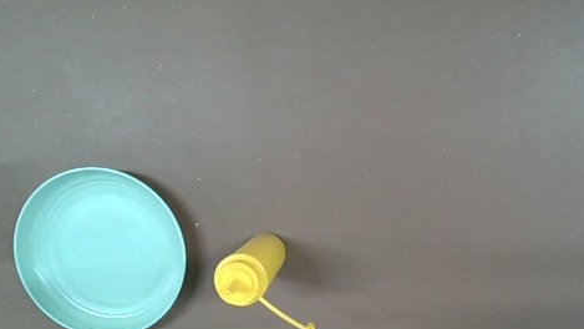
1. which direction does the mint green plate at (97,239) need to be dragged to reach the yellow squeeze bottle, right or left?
Right.
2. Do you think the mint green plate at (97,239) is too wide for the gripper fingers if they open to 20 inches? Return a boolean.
False
